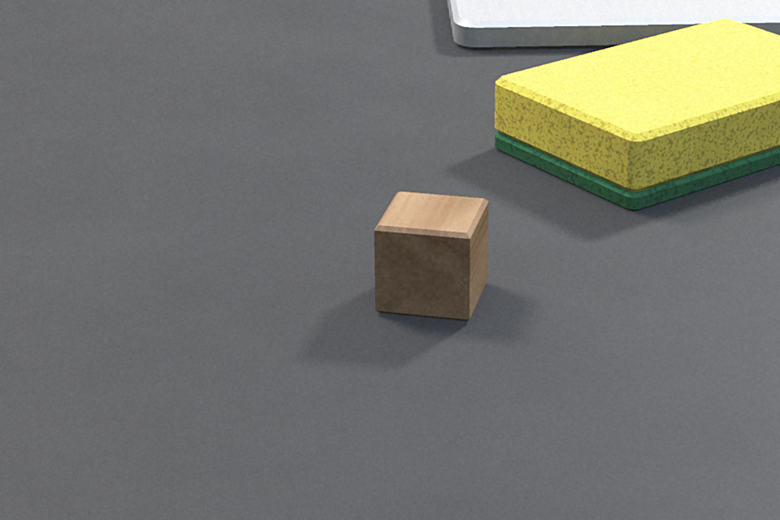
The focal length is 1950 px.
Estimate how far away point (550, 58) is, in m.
0.75
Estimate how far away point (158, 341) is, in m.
0.54
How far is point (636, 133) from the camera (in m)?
0.61
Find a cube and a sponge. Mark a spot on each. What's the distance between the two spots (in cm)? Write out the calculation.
Cube: at (431, 256), depth ~ 54.0 cm
Sponge: at (649, 114), depth ~ 62.2 cm
Offset in the image plane ~ 8.5 cm
Depth offset = 62.2 - 54.0 = 8.2 cm
Straight-line distance = sqrt(offset in the image plane**2 + depth offset**2) = sqrt(8.5**2 + 8.2**2) = 11.8 cm
